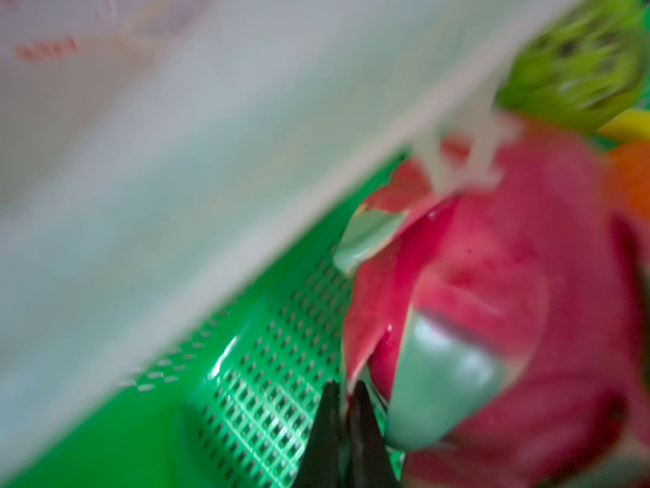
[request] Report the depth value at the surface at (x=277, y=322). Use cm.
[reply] 18.3 cm
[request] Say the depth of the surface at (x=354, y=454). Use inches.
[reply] 2.6 in
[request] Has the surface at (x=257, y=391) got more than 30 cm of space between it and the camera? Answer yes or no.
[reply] no
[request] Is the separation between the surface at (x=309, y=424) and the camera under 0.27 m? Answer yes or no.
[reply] yes
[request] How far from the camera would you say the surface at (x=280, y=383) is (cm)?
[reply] 17.5 cm
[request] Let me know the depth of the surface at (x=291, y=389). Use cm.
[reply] 17.3 cm
